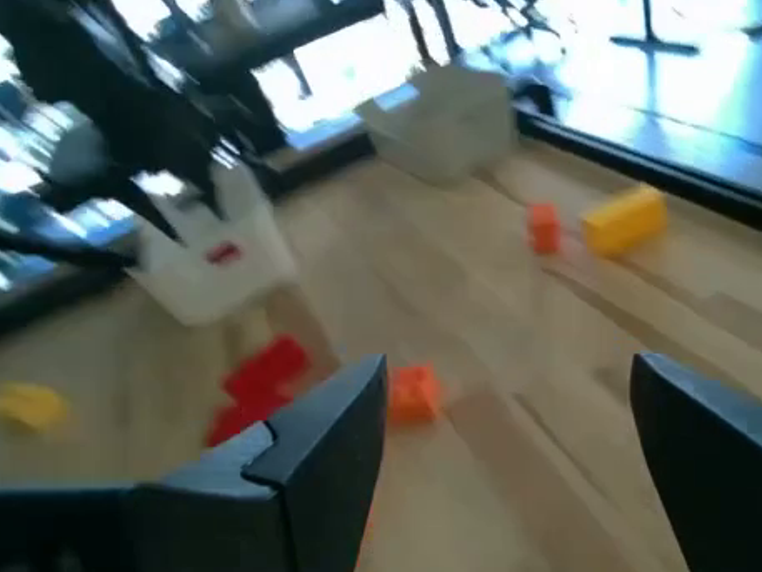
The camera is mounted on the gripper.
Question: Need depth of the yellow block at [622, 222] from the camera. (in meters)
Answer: 0.431 meters

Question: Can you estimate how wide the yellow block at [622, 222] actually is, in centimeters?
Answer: 3.9 centimeters

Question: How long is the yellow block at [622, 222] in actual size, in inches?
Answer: 2.8 inches

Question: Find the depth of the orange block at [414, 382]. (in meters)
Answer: 0.359 meters

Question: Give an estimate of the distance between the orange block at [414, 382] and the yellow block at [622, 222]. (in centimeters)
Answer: 20.9 centimeters

